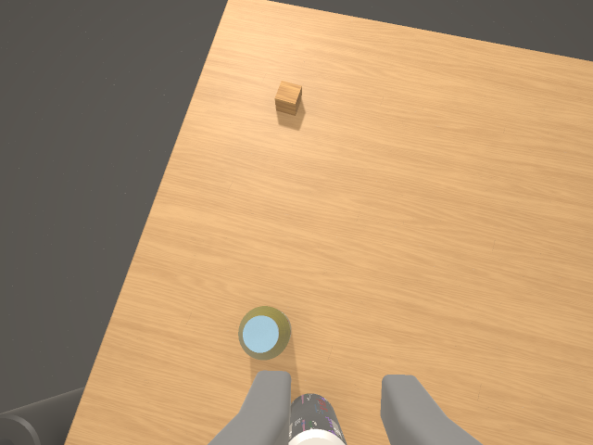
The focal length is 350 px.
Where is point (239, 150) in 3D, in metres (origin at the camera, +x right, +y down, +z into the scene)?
(-0.074, -0.093, 0.453)

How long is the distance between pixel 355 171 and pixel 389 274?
5.33 inches

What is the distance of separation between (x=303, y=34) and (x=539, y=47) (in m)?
1.262

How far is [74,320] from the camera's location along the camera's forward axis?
105.6 centimetres

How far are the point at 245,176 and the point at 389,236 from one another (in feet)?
0.635

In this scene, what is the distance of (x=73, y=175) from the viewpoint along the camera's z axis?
1.181 metres

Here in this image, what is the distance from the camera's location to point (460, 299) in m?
0.401

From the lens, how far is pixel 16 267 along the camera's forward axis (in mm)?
1100

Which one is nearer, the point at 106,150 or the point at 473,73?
the point at 473,73

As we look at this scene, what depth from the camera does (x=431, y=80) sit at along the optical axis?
0.479m

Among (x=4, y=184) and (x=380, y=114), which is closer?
(x=380, y=114)

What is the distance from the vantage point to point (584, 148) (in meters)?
0.450

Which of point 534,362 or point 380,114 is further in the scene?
point 380,114

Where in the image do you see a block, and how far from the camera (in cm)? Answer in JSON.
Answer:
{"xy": [288, 97], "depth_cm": 44.2}

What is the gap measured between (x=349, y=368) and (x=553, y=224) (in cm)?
30.0

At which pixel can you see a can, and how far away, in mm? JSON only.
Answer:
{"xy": [314, 422], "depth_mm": 268}

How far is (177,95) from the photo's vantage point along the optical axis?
4.138ft

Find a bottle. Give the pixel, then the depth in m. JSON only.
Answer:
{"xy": [264, 333], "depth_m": 0.296}

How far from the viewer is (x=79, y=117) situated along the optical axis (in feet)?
4.069

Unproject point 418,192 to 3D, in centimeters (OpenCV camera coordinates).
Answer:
(15.2, -3.7, 43.6)
